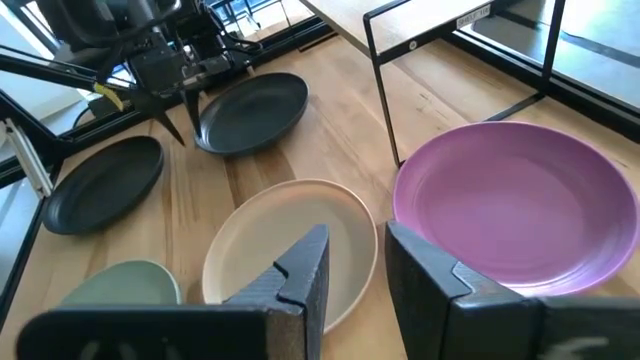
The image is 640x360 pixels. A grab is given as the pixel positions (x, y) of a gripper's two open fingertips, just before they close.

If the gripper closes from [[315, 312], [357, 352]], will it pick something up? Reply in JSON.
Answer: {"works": true}

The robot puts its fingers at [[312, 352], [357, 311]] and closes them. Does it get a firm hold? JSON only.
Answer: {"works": false, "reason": "finger_hits_object"}

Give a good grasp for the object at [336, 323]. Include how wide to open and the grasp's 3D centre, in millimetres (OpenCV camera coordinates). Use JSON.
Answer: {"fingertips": [[349, 295], [373, 311]], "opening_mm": 27, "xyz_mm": [31, 108, 286]}

